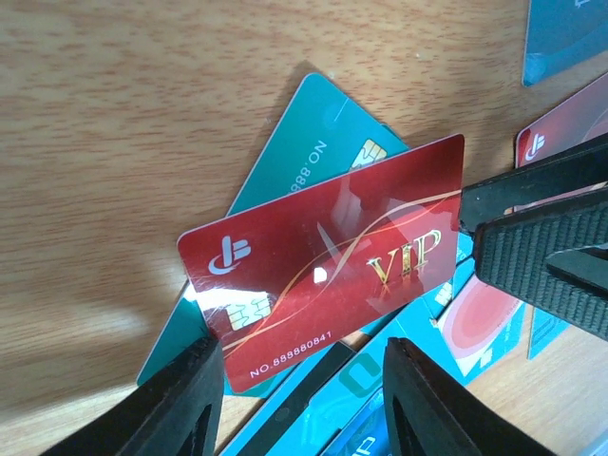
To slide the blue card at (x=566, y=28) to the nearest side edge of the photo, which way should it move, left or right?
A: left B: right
B

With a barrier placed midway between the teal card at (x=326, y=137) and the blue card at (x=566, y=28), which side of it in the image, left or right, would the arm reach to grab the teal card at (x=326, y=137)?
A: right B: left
B

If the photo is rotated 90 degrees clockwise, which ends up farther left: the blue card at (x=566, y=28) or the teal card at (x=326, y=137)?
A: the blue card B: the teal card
B

